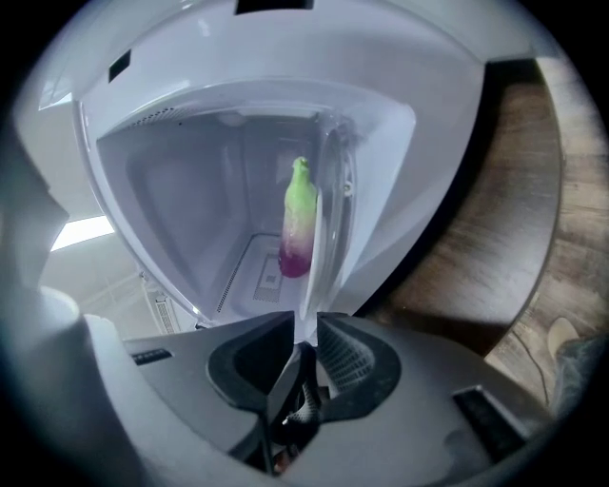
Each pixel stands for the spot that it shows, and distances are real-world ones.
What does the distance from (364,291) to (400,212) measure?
0.221ft

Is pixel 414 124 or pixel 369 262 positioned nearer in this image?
pixel 414 124

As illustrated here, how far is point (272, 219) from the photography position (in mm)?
365

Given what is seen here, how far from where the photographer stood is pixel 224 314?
0.22m

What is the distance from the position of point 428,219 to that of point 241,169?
316 millimetres

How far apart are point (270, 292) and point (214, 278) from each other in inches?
4.68

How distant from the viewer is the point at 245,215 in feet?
1.11

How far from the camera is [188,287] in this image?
0.511 feet

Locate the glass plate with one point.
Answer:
(322, 204)

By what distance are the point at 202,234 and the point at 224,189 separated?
0.10m

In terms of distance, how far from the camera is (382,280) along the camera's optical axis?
91mm

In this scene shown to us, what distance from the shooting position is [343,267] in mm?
97

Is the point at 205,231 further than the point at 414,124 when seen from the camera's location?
Yes

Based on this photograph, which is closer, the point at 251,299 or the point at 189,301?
the point at 189,301

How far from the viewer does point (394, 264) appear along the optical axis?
80 mm

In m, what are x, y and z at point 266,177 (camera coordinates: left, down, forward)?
(0.085, -0.138, 0.295)

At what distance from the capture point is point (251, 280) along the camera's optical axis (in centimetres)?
30.1

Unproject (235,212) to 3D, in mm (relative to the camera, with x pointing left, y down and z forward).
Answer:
(158, -62, 302)
